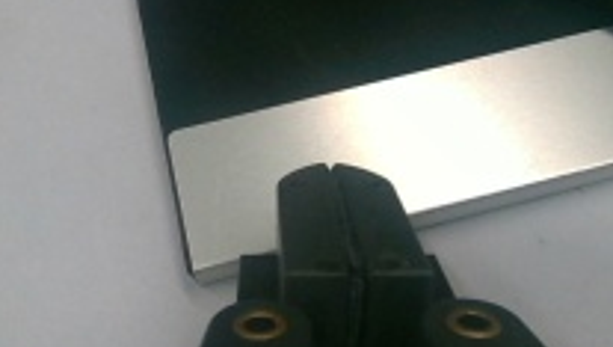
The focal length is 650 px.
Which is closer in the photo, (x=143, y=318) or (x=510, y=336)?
(x=510, y=336)

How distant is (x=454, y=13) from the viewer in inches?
5.53

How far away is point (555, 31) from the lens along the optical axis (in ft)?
0.451

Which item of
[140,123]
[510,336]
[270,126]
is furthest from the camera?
[140,123]

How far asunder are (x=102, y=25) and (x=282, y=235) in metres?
0.087

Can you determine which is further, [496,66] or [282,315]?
[496,66]

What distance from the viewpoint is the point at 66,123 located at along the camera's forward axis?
0.428ft

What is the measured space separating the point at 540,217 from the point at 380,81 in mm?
38

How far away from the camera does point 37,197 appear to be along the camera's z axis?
0.122 meters

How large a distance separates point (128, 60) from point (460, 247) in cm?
7.9

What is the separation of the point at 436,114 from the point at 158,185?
2.20 inches

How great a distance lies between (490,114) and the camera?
0.419ft

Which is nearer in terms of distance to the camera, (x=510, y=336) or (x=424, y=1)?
(x=510, y=336)

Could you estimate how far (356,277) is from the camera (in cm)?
7.4

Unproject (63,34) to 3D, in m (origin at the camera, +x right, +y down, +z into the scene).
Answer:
(-0.055, -0.031, 0.142)

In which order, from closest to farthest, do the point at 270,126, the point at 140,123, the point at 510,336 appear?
1. the point at 510,336
2. the point at 270,126
3. the point at 140,123

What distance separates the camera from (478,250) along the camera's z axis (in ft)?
0.380

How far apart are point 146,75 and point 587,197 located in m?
0.091

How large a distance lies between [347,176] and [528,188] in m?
0.043

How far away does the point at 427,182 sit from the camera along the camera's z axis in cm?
12.0

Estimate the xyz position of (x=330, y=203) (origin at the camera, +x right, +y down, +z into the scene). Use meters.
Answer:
(0.003, 0.004, 0.089)

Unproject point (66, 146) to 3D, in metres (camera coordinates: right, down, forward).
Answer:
(-0.048, -0.005, 0.127)

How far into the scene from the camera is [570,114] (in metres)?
0.128
